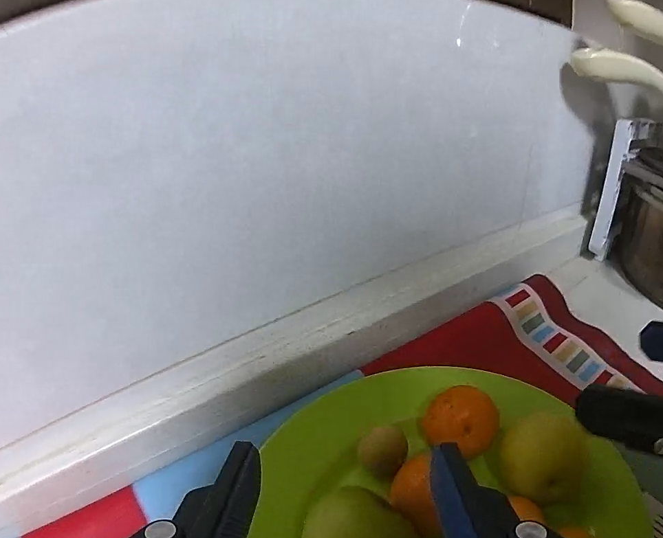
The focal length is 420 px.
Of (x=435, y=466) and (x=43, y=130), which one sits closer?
(x=435, y=466)

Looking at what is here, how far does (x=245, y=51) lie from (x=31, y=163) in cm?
10.2

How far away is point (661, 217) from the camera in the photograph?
0.32 metres

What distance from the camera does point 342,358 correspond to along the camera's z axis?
263mm

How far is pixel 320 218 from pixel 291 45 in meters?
0.10

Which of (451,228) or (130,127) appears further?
(451,228)

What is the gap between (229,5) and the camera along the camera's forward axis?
15.5cm

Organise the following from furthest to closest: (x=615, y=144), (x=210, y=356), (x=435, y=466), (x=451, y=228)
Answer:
1. (x=615, y=144)
2. (x=451, y=228)
3. (x=210, y=356)
4. (x=435, y=466)

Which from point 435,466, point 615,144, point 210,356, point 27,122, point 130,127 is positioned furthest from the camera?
point 615,144

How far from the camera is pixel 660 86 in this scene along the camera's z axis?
26.5cm

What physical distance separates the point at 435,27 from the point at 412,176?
0.10 metres

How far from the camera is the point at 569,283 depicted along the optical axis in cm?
37.8

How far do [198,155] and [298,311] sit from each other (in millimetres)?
114

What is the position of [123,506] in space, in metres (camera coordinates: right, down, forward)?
(-0.118, 0.125, 0.185)

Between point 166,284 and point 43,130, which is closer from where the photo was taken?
point 43,130

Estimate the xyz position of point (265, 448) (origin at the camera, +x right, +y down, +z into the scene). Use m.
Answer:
(-0.037, 0.096, 0.211)

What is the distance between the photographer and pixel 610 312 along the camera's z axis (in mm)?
337

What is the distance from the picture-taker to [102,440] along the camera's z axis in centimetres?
18.9

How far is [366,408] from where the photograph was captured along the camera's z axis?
0.24 m

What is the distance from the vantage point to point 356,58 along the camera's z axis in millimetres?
201

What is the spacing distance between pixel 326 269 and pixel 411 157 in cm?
8.7

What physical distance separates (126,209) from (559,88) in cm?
34.4

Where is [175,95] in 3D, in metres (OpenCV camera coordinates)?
(-0.066, -0.076, 0.161)
